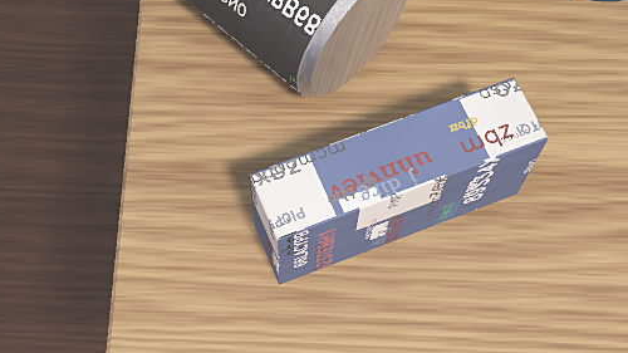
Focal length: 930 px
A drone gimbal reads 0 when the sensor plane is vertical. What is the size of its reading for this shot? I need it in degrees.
65 deg
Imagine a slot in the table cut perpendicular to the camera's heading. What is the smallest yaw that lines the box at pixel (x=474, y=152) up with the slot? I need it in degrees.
23 deg
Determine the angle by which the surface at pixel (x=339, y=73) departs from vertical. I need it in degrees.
0 deg
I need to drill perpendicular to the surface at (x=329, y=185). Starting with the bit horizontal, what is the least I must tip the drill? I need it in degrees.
90 deg
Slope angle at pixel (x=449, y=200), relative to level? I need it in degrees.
90 deg
